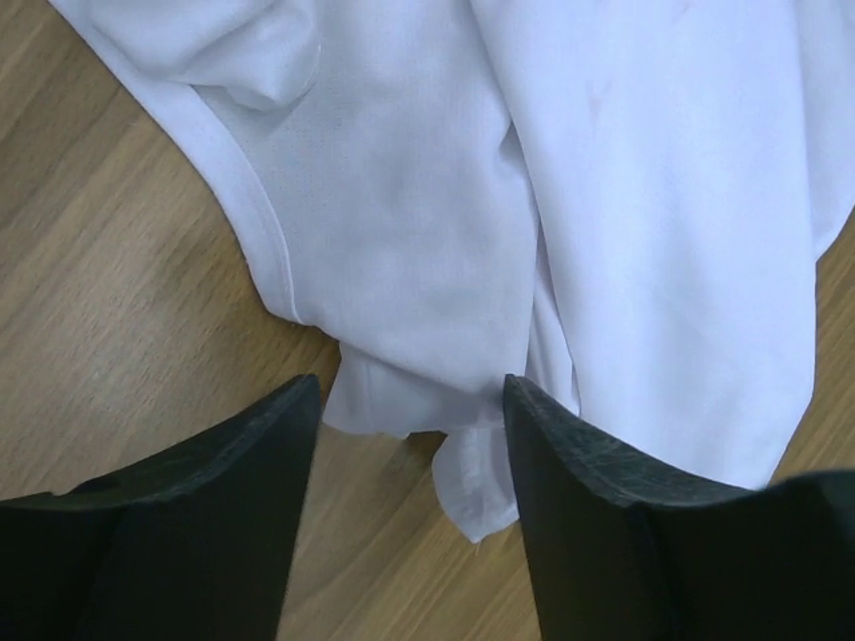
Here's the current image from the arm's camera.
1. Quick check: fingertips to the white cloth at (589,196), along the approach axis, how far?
Along the tool axis, the white cloth at (589,196) sits beyond the tool tip by 45 mm.
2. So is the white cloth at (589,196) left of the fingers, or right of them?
With the gripper as reference, the white cloth at (589,196) sits to the right.
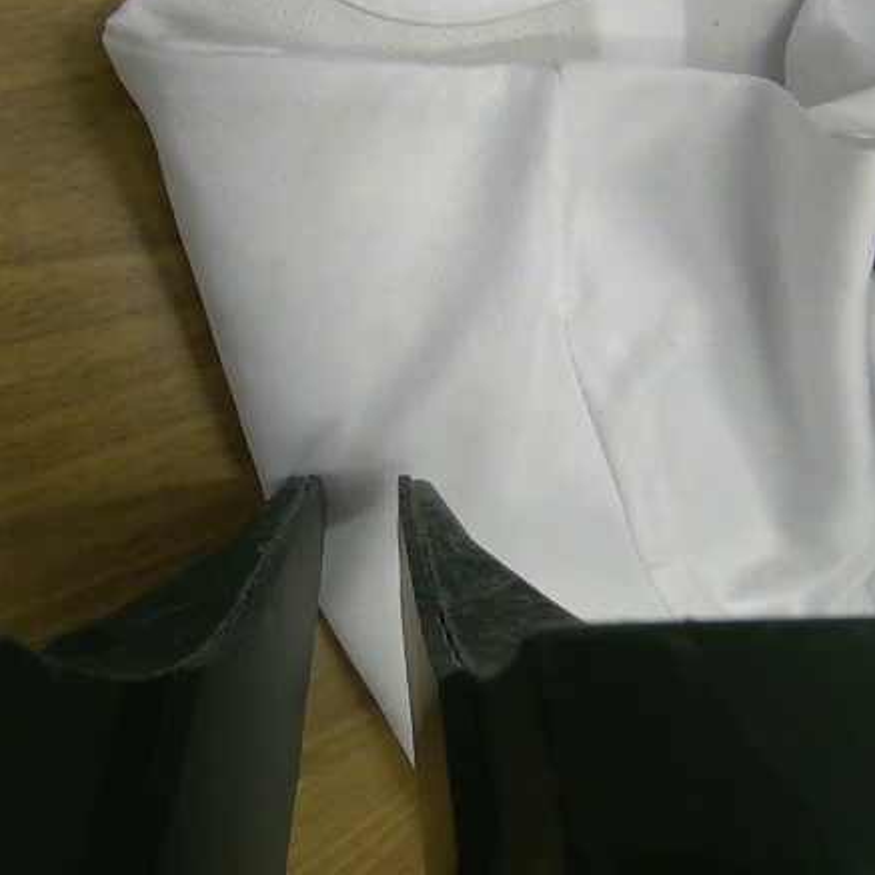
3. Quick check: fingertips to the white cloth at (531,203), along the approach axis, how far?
Along the tool axis, the white cloth at (531,203) sits beyond the tool tip by 52 mm.
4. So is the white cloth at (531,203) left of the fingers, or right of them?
With the gripper as reference, the white cloth at (531,203) sits to the right.
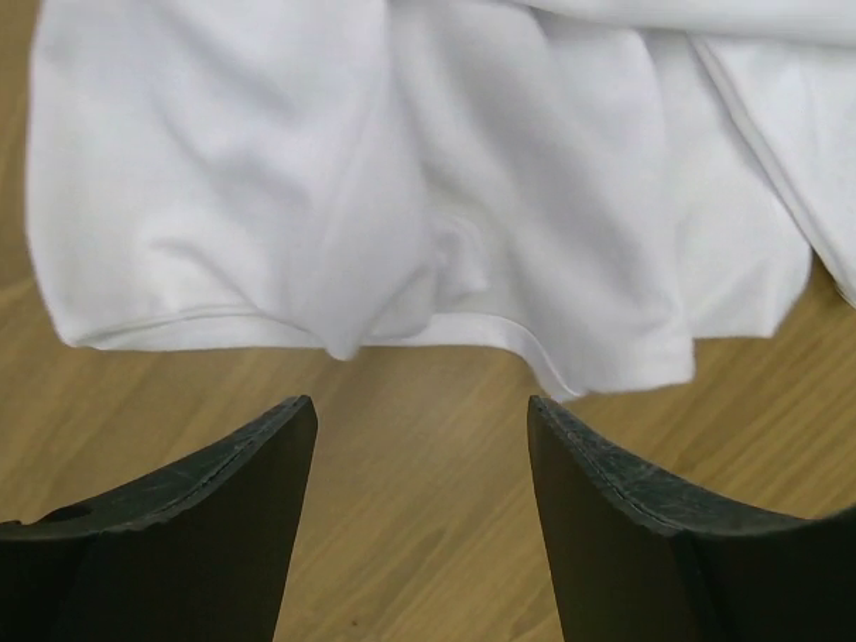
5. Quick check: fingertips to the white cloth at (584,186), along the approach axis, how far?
Along the tool axis, the white cloth at (584,186) sits beyond the tool tip by 79 mm.
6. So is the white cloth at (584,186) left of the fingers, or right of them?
With the gripper as reference, the white cloth at (584,186) sits to the right.
